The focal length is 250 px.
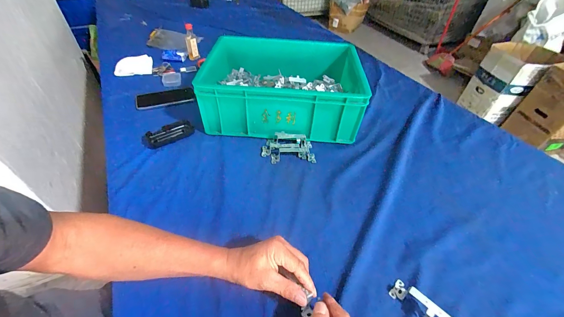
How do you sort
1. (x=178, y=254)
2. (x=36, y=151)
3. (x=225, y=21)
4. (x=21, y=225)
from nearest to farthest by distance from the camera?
(x=21, y=225) < (x=178, y=254) < (x=36, y=151) < (x=225, y=21)

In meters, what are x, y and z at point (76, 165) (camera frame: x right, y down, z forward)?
(-0.890, 0.031, 1.094)

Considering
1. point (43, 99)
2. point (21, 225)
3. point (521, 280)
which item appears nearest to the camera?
point (21, 225)

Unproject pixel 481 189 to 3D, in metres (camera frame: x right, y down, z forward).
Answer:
(0.456, 0.071, 0.577)

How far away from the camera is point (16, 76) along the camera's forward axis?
81.7 centimetres

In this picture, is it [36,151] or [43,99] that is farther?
[43,99]

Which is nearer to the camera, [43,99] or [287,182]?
[287,182]

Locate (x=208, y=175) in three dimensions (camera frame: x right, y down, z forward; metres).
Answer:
(-0.163, 0.039, 0.561)

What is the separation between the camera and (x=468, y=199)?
553mm

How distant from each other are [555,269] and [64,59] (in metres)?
1.825

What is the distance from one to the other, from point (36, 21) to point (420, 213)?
4.892ft

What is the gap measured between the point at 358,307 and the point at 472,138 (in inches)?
23.40

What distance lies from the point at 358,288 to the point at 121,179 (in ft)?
1.679

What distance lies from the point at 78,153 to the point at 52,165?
273 mm

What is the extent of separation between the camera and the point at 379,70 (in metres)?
0.947

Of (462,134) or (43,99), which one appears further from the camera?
(43,99)

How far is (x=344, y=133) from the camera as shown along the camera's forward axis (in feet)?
2.088

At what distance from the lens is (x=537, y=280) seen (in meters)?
0.427

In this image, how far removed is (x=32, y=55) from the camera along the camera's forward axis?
95.8 cm

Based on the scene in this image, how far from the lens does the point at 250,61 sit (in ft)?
2.431

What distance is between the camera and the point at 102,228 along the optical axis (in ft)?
1.131

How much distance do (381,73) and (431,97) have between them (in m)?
0.200

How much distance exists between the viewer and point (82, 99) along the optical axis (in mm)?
1324
